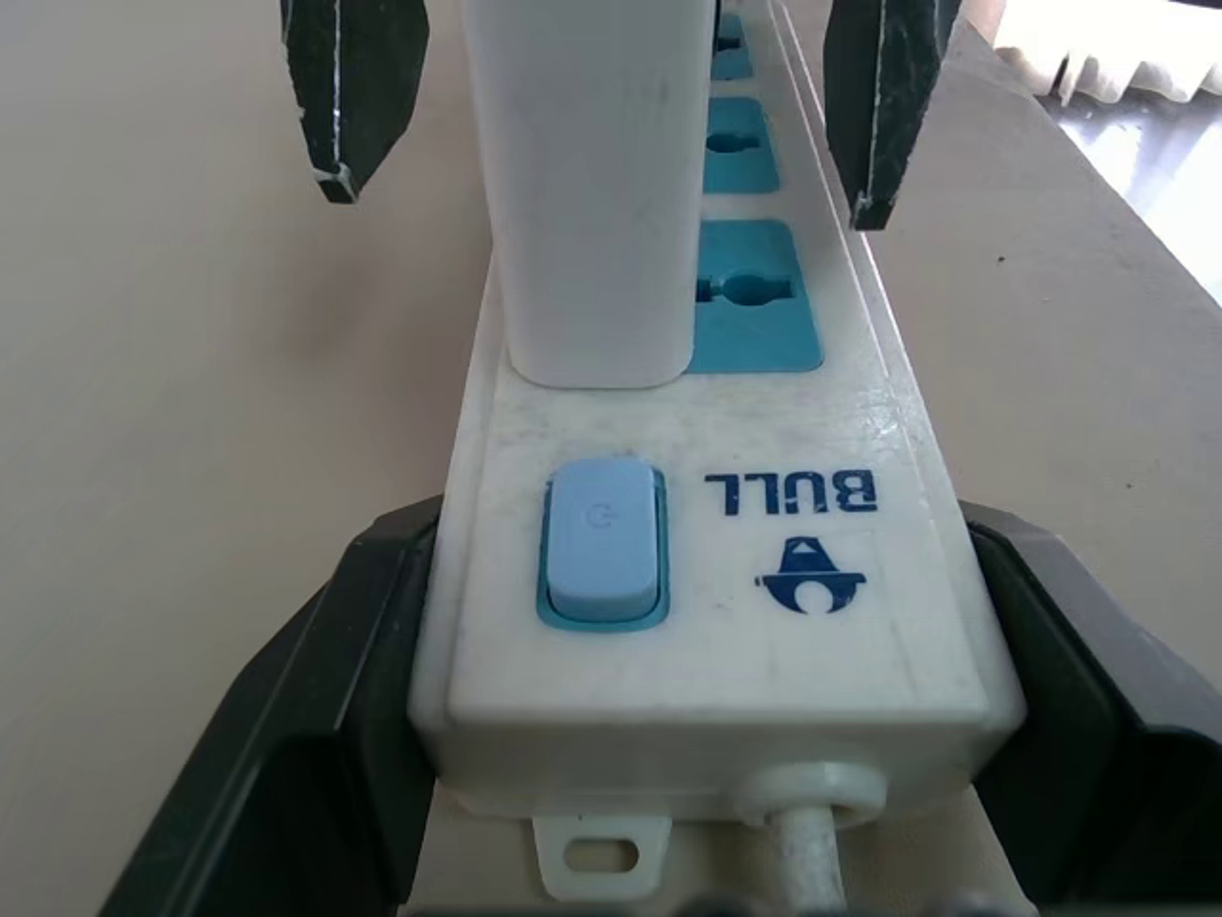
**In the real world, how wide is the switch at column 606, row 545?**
~0.4 inches

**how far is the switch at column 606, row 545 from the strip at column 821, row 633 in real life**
~0.9 inches

